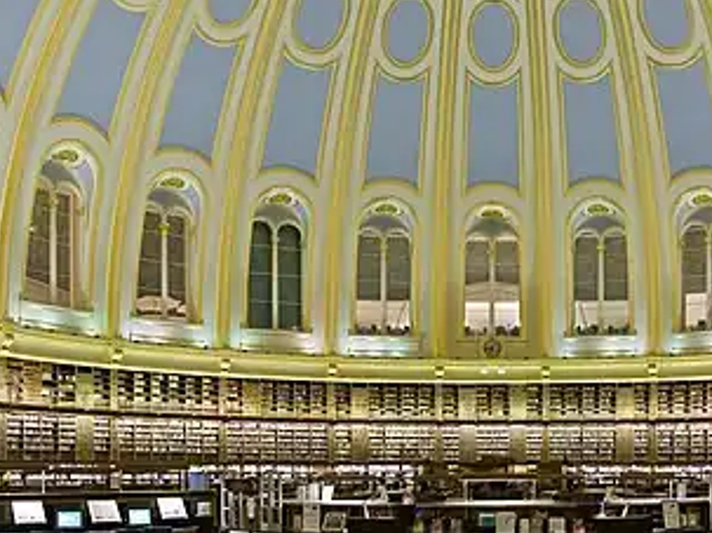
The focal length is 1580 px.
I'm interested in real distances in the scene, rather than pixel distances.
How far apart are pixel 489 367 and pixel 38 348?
9.13 m

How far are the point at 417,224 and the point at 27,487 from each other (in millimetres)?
13506

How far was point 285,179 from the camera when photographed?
31.7 m

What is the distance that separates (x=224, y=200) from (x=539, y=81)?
6.57 meters

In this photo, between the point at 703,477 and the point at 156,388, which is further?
the point at 156,388

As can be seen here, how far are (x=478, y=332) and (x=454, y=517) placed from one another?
17527 millimetres

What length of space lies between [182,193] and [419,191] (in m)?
4.76

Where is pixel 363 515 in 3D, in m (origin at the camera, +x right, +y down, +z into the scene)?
(0.08, 2.61, 16.56)

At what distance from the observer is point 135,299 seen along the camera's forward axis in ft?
102

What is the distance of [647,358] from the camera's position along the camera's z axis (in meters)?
31.6

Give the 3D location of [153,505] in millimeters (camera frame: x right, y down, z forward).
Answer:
(-2104, 2513, 16757)

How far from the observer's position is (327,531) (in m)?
15.3

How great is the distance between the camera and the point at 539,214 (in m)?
32.0

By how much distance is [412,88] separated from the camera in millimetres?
31135

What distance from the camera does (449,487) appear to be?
2410cm

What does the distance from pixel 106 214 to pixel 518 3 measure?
8.66m

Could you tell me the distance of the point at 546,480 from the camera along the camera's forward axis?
24814 mm

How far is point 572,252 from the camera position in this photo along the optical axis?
3265 cm

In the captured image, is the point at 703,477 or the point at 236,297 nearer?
the point at 703,477

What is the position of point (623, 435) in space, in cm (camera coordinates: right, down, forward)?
(551, 348, 3211)
